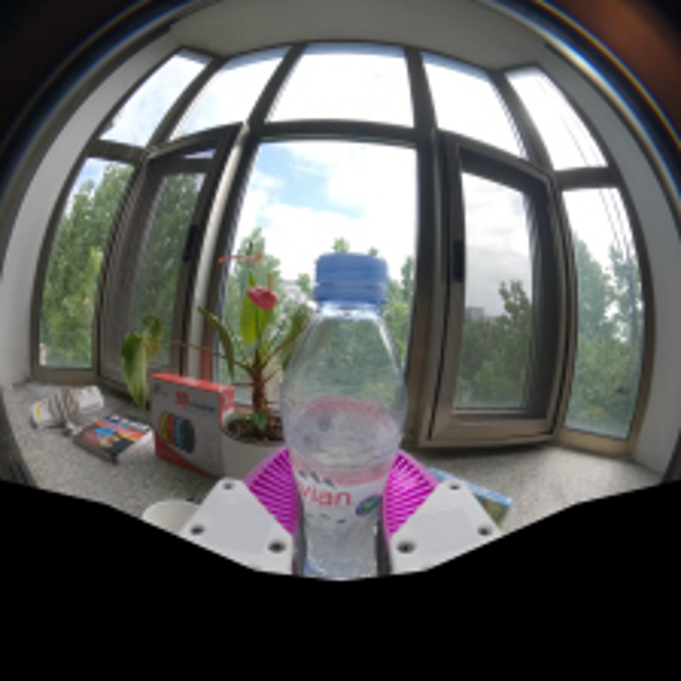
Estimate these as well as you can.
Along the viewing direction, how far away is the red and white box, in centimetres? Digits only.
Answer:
48.2
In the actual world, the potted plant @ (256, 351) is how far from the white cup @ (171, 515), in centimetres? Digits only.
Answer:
35.5
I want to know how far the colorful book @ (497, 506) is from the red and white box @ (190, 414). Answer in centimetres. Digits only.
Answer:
62.3
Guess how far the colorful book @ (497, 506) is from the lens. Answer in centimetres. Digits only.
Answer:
32.7
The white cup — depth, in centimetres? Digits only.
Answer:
20.1
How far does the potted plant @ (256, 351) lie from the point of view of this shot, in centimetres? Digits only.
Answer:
50.7
